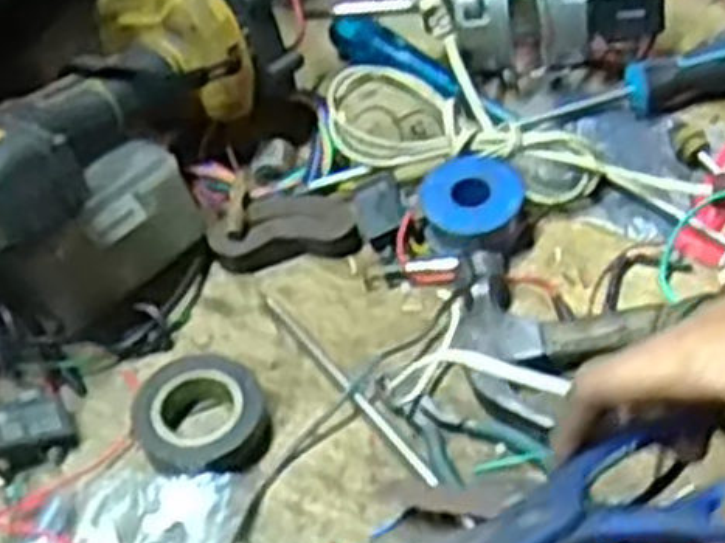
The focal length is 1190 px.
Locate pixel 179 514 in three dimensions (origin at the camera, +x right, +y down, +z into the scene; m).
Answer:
(-0.082, 0.110, 0.552)

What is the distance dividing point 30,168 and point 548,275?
25.2cm

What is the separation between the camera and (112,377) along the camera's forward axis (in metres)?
0.61

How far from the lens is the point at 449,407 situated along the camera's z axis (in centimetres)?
57.3

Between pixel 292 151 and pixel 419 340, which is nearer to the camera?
pixel 419 340

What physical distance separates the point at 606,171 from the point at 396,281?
0.12 meters

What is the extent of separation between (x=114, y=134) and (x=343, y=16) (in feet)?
0.57

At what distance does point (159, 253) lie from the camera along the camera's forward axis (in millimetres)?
636

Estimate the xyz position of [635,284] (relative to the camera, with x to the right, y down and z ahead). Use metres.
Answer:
(0.142, 0.006, 0.607)

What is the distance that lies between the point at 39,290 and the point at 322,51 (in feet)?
0.79

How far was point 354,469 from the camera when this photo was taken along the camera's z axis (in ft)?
1.85

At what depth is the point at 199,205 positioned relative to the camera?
67.7 cm

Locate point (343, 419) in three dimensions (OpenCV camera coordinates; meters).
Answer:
(-0.008, 0.072, 0.581)

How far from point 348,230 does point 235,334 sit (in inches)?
3.23

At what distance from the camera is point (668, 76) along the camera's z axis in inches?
26.01

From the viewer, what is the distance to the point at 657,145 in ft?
2.15

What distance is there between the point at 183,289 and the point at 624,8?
0.28 m

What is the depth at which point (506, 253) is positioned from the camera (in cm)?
61.8

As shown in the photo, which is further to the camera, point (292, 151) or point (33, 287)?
point (292, 151)

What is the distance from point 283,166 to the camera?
26.58 inches
